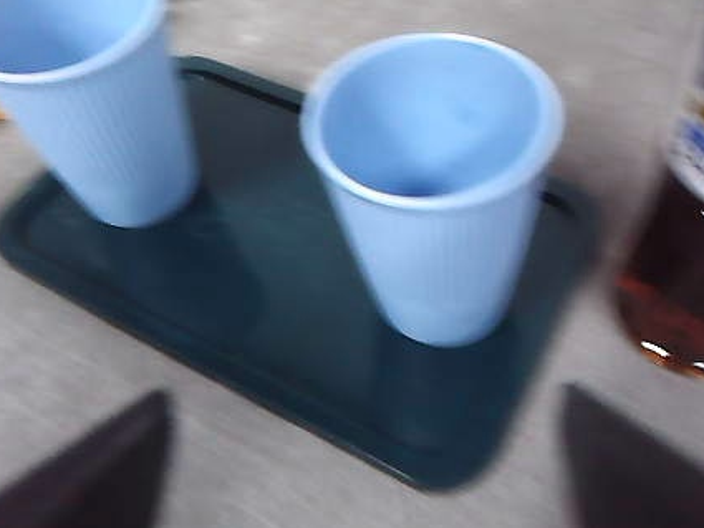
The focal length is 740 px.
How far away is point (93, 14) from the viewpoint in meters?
0.329

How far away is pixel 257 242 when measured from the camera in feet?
1.152

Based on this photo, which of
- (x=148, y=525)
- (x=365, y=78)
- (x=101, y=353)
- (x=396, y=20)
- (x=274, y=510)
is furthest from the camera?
(x=396, y=20)

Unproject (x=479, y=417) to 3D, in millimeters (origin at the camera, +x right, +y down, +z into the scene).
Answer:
(49, 59, 291)

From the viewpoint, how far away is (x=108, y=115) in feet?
0.973

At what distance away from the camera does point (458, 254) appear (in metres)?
0.246

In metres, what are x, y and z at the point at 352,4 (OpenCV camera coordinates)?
(0.000, -0.160, 0.453)

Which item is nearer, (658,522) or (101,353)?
(658,522)

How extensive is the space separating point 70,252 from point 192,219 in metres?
0.059

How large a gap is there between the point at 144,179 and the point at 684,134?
224mm

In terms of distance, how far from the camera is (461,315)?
0.286 metres

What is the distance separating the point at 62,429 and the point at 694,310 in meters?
0.251

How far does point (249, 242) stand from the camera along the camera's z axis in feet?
1.153

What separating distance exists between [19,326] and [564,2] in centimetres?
34.3

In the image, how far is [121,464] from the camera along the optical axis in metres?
0.101

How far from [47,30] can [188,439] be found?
0.615 feet

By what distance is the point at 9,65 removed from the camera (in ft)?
1.029

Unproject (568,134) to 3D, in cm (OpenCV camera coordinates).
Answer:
(11.0, -6.6, 37.5)

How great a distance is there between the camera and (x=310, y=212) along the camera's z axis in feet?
1.175

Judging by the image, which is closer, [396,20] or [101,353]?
[101,353]

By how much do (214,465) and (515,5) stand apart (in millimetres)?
310

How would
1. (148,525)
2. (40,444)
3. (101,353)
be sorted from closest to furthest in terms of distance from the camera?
(148,525), (40,444), (101,353)
